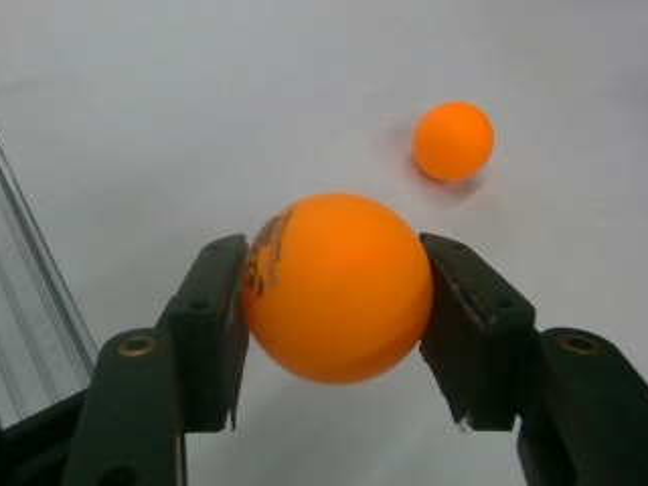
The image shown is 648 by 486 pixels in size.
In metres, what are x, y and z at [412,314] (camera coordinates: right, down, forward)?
(0.016, 0.013, 0.082)

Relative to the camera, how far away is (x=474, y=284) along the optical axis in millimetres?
79

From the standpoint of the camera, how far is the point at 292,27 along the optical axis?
29.2 centimetres

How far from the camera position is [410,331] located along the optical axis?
82 millimetres

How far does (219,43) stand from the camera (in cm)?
26.7

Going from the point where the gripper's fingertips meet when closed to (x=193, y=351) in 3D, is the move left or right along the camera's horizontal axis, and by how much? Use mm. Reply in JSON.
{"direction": "left", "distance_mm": 22}

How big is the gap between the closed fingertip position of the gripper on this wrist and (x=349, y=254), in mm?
37

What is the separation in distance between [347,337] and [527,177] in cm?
22.2

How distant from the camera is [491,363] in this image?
0.072m

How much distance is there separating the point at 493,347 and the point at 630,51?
41.6 centimetres

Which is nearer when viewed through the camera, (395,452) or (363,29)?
(395,452)

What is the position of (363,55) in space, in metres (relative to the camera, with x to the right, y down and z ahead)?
(0.026, -0.124, 0.292)

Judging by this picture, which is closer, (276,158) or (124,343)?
(124,343)

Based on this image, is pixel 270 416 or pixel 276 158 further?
pixel 276 158

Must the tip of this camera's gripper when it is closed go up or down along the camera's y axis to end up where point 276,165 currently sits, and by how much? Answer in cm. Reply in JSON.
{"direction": "up", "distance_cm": 4.7}

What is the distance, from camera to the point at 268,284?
78mm

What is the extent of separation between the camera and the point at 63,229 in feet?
0.578

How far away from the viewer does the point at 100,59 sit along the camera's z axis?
0.771ft

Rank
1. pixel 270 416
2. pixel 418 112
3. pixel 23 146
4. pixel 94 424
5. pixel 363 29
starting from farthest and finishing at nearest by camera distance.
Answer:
pixel 363 29 > pixel 418 112 > pixel 23 146 > pixel 270 416 > pixel 94 424

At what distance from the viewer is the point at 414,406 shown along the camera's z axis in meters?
0.172

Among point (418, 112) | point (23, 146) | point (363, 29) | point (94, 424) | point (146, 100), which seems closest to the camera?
point (94, 424)

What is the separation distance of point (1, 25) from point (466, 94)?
28.2 centimetres

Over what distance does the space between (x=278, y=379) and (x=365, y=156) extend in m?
0.131

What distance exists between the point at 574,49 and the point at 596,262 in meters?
0.209

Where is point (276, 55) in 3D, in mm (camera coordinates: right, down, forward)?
(-30, -117, 273)

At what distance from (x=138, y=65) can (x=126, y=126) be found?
0.048m

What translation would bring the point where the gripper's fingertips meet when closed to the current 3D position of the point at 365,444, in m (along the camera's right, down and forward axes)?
(0.014, 0.065, 0.046)
